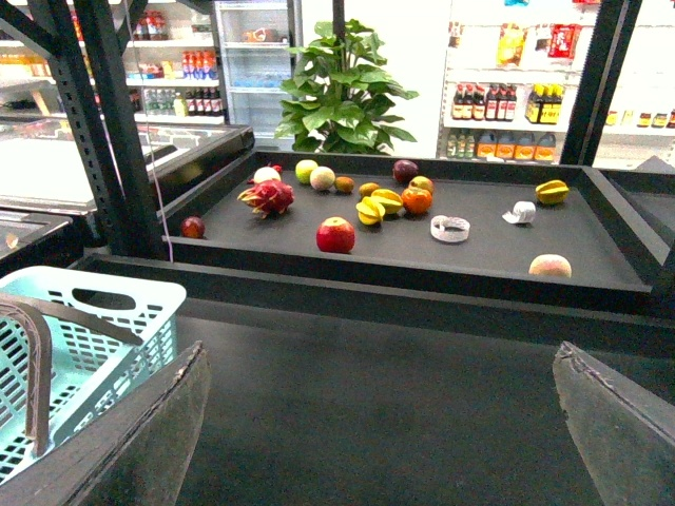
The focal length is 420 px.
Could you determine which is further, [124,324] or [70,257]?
[70,257]

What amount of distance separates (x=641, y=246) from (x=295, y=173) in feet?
3.342

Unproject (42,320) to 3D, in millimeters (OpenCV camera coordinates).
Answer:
(-260, 55, 366)

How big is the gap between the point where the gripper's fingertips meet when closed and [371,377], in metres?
0.606

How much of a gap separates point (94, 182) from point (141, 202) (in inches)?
3.75

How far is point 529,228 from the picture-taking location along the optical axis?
1.112 m

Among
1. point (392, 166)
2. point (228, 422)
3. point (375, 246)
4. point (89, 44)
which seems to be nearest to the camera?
point (228, 422)

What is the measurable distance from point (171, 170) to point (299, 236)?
0.404 metres

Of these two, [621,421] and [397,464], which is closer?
[621,421]

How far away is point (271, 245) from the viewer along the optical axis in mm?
1068

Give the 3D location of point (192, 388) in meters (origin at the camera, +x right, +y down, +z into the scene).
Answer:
(-0.031, 0.028, 0.089)

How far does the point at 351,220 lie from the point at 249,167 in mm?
524

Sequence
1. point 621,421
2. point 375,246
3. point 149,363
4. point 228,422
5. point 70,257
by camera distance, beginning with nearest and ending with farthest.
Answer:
1. point 621,421
2. point 149,363
3. point 228,422
4. point 70,257
5. point 375,246

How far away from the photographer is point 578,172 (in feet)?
4.419

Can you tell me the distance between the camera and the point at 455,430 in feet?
1.942

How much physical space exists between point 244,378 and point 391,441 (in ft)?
0.846

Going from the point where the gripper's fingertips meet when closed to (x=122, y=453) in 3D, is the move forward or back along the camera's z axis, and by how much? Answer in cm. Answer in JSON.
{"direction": "back", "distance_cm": 3.3}

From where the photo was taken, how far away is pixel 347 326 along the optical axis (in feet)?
2.607

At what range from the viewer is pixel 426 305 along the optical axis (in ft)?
2.484

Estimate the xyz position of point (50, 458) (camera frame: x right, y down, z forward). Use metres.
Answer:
(-0.046, 0.032, 0.067)

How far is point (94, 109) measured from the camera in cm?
79.0

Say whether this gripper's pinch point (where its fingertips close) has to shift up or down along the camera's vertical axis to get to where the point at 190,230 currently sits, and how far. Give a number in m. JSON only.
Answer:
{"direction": "up", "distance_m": 0.094}

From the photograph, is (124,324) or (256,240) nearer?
(124,324)

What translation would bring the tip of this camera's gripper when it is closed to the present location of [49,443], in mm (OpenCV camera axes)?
(-254, 135, 253)

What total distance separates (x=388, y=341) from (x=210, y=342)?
1.065 feet

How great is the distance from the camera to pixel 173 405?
8.1 centimetres

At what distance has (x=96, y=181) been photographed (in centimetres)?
84.1
